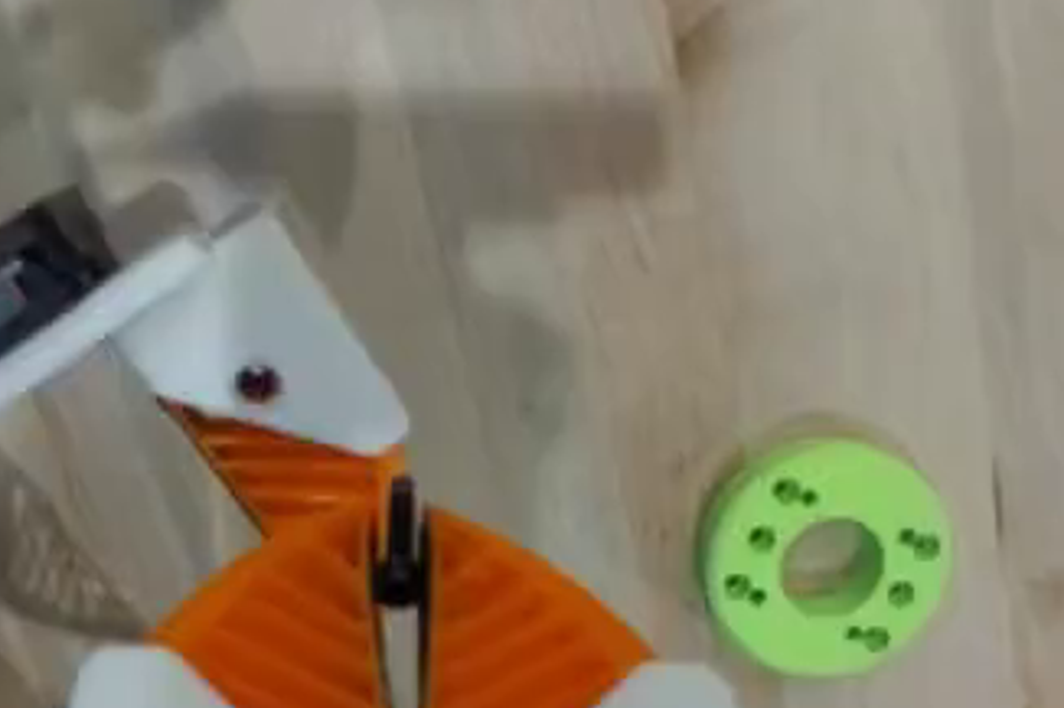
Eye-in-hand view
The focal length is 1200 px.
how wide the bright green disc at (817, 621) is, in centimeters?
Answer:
~9.2 centimeters
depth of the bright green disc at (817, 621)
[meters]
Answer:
~0.434 meters
